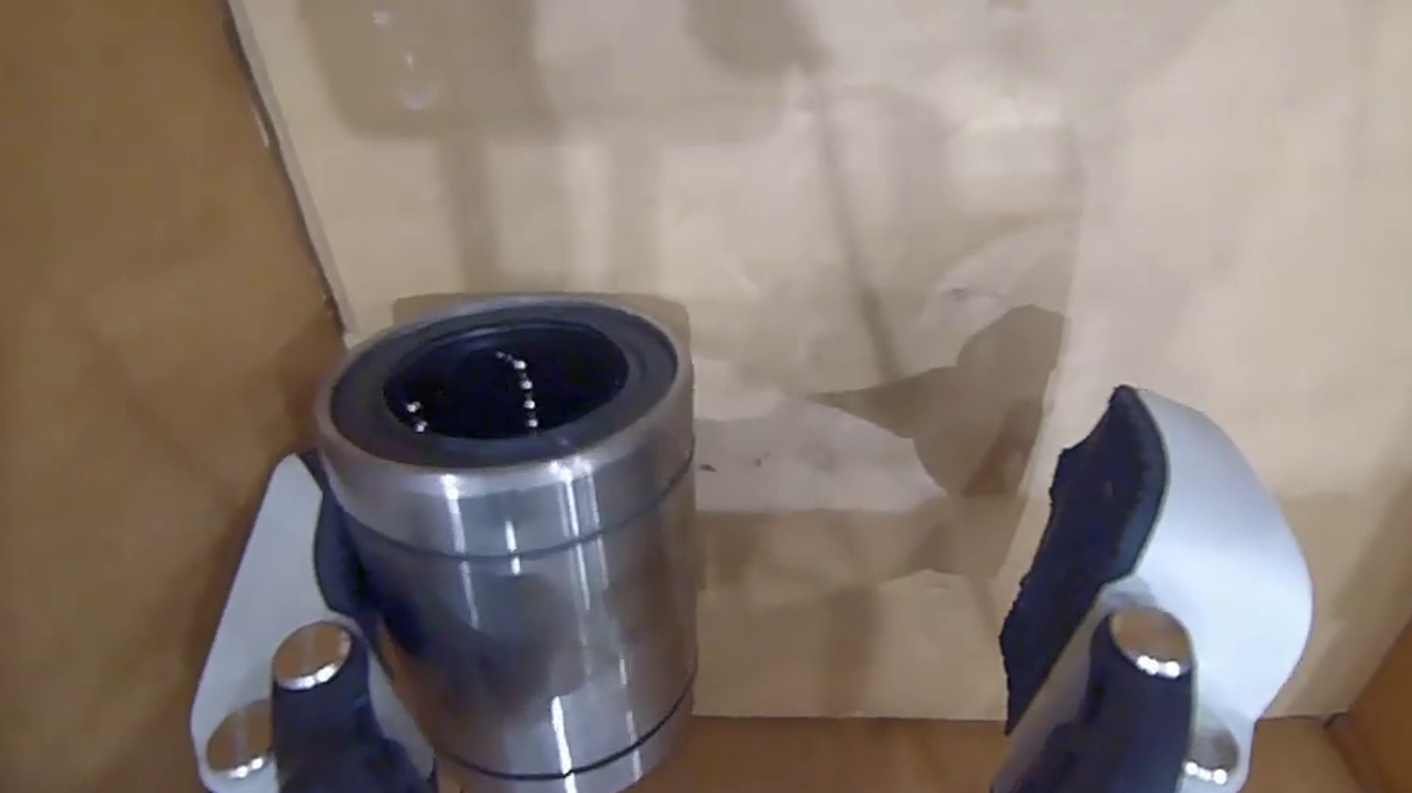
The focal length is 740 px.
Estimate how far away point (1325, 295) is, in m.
0.115
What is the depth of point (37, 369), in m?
0.074
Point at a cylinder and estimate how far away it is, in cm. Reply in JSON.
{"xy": [514, 583], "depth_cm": 9.0}
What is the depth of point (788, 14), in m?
0.098
